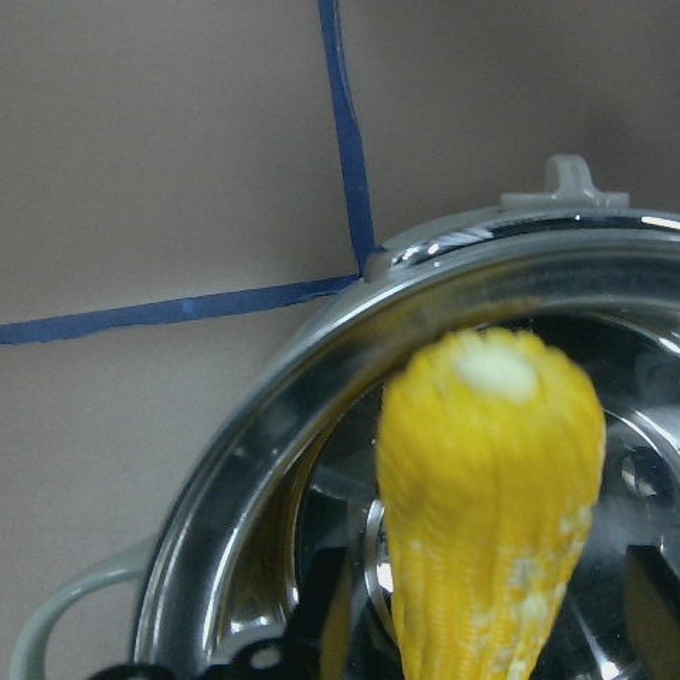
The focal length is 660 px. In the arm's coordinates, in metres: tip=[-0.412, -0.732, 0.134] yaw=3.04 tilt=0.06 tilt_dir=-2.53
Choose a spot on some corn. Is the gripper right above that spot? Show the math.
Corn: at (490, 442)
Where the gripper would land: (479, 560)
Gap right in the picture ≈ 0.003 m
Gap up in the picture ≈ 0.032 m
Picture right, in the arm's axes = (cos(yaw), sin(yaw)) = (cos(3.04), sin(3.04)) = (-0.995, 0.101)
Picture up, in the arm's axes = (-sin(yaw), cos(yaw)) = (-0.101, -0.995)
Move = gap right × picture right + gap up × picture up = 0.003 × (-0.995, 0.101) + 0.032 × (-0.101, -0.995) = (-0.006, -0.032) m
New position = tip + move = (-0.412, -0.732) + (-0.006, -0.032) = (-0.418, -0.764) m
Distance to move = √((-0.006)² + (-0.032)²) = 0.033 m
Lined up (within 0.02 m)? 0.033 ≥ 0.02, so no
